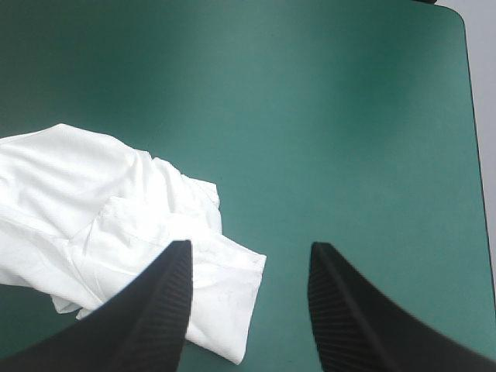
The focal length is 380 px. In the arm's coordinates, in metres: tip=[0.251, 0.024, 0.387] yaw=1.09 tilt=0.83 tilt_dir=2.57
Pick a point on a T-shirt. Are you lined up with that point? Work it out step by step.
T-shirt: pixel (101, 210)
Spot straight below the gripper: (217, 331)
Gap right in the image ≈ -0.131 m
Gap up in the image ≈ 0.120 m
Image right, in the arm's axes = (cos(yaw), sin(yaw)) = (cos(1.09), sin(1.09)) = (0.462, 0.887)
Image up, in the arm's axes = (-sin(yaw), cos(yaw)) = (-0.887, 0.462)
Move = gap right × image right + gap up × image up = -0.131 × (0.462, 0.887) + 0.120 × (-0.887, 0.462) = (-0.167, -0.061) m
New position = tip + move = (0.251, 0.024) + (-0.167, -0.061) = (0.084, -0.037) m
Distance to move = √((-0.167)² + (-0.061)²) = 0.178 m
Lined up (within 0.02 m)? 0.178 ≥ 0.02, so no
